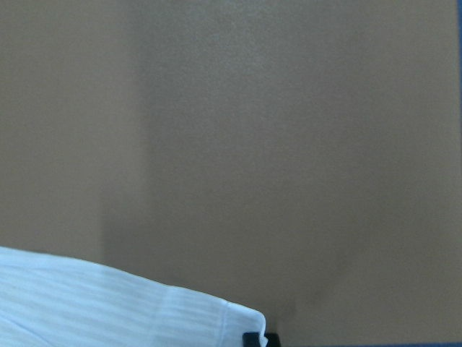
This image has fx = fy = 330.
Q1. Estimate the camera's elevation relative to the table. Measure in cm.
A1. It's 15.5 centimetres up.

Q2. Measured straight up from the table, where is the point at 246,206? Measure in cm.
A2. It's 0.0 centimetres up.

